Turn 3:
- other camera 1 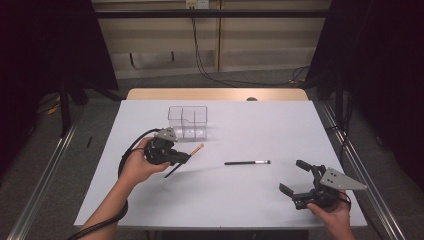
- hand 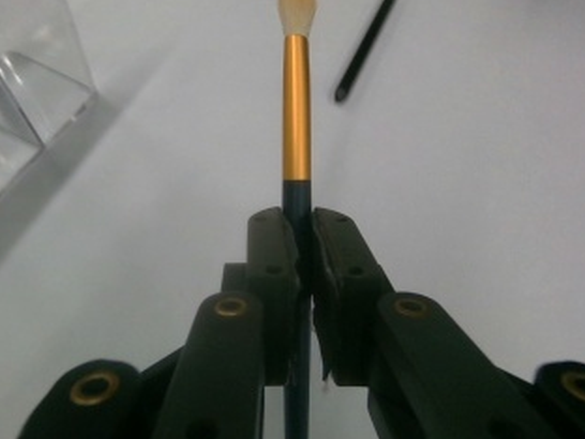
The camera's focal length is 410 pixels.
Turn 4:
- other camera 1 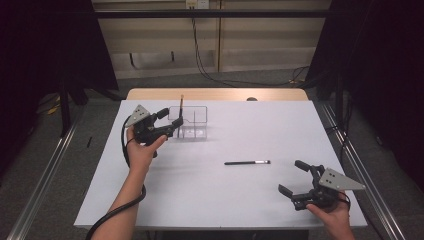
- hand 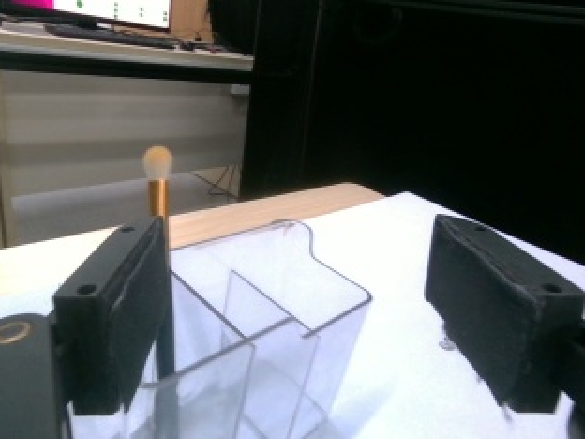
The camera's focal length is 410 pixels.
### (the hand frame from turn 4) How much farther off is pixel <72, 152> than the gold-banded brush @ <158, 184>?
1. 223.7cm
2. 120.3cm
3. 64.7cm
2

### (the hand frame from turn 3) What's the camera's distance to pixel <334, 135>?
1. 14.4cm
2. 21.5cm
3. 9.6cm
2

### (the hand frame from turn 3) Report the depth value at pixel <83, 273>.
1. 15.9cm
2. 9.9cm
1

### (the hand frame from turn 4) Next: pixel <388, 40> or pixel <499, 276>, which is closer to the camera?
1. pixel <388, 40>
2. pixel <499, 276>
2

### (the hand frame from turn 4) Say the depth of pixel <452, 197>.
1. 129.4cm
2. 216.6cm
1

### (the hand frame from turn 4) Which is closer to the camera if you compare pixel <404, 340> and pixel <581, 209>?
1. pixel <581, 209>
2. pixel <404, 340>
2

